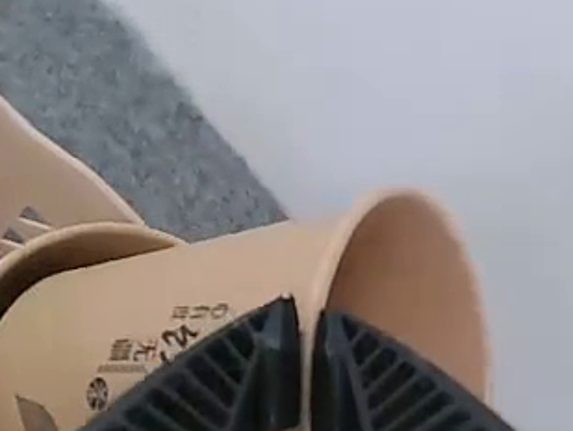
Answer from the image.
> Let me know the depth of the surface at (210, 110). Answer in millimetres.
I'd estimate 559 millimetres.
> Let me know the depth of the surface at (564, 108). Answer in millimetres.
I'd estimate 416 millimetres.
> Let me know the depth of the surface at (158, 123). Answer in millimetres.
I'd estimate 502 millimetres.
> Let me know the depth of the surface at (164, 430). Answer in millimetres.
I'd estimate 96 millimetres.
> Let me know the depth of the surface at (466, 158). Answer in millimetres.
I'd estimate 464 millimetres.
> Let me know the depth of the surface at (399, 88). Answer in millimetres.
I'd estimate 467 millimetres.
